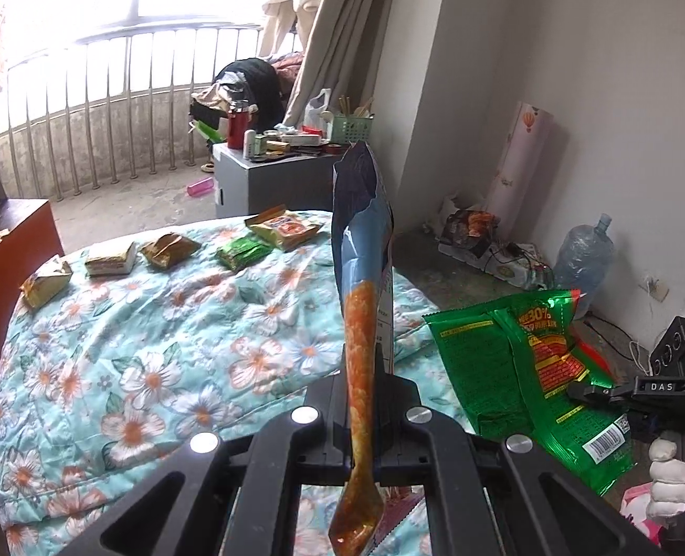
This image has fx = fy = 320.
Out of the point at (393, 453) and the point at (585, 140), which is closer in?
the point at (393, 453)
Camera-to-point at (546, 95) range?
46.0 inches
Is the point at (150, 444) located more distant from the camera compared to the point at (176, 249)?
no
